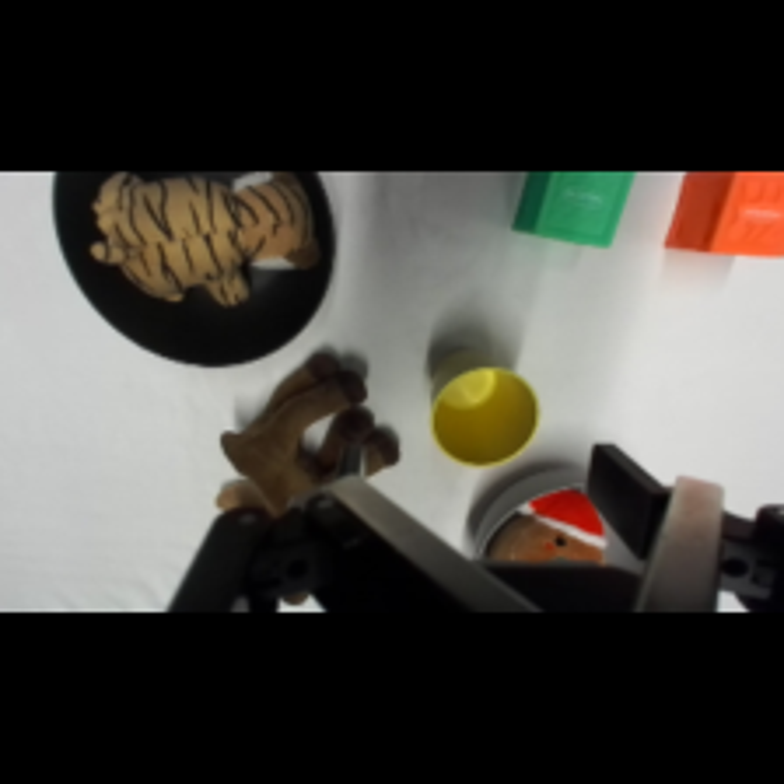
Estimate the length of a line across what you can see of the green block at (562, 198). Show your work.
Actual span ≈ 6.6 cm
Opposite edges: (527, 191), (622, 212)
Span in pixels = √((622 - 527)² + (212 - 191)²) = 97 px
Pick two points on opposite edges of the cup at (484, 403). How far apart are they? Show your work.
Actual span ≈ 8.6 cm
Opposite edges: (452, 458), (506, 368)
Span in pixels = √((506 - 452)² + (458 - 368)²) = 105 px
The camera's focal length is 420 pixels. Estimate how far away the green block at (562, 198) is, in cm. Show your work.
Depth = focal length · actual span / span in pixels = 420 · 6.6 / 97 = 28.6 cm
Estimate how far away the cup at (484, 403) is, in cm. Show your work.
Depth = focal length · actual span / span in pixels = 420 · 8.6 / 105 = 34.4 cm
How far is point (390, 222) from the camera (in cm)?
33.4
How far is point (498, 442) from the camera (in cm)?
34.5
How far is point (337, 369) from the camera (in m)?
0.362
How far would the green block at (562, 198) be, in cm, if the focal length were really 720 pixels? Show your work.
Depth = focal length · actual span / span in pixels = 720 · 6.6 / 97 = 49.0 cm
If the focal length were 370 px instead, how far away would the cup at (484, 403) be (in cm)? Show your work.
Depth = focal length · actual span / span in pixels = 370 · 8.6 / 105 = 30.3 cm
